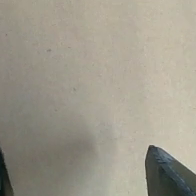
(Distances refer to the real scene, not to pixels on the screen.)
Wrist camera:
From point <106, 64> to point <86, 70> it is 1 centimeter.
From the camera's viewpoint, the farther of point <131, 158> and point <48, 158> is point <131, 158>.
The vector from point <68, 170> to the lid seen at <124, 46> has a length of 6 centimeters.
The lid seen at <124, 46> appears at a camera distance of 18 centimeters.
